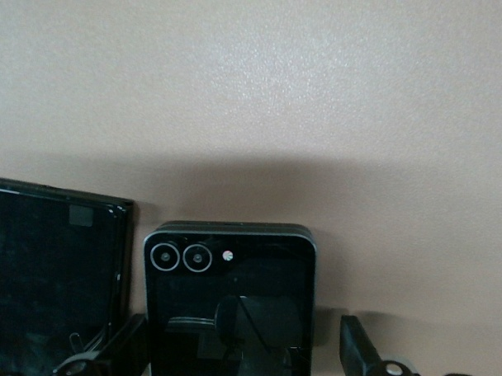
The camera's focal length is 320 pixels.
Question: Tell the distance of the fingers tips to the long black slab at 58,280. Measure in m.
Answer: 0.089 metres.

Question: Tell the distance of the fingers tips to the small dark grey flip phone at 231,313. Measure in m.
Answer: 0.039 metres.

